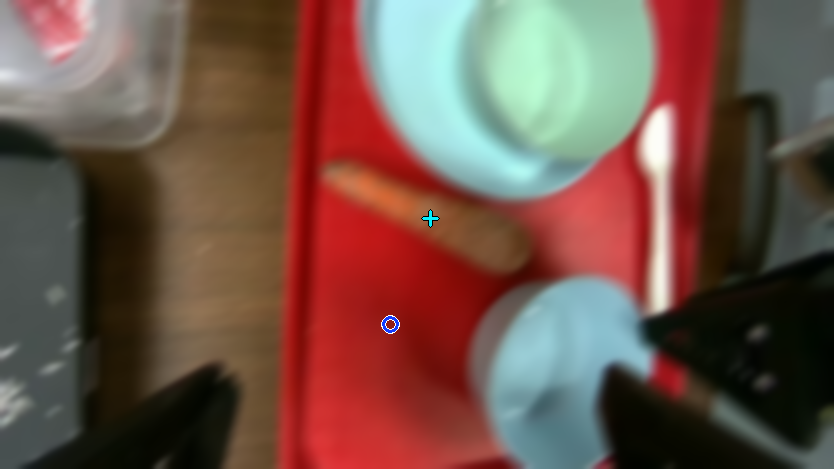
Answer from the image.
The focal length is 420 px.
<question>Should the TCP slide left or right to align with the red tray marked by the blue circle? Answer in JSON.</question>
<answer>{"result": "left"}</answer>
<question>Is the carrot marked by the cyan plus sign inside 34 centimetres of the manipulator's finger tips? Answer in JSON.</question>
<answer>{"result": true}</answer>
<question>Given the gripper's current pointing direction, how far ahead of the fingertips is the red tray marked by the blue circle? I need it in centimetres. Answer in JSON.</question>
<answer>{"result_cm": 13.4}</answer>
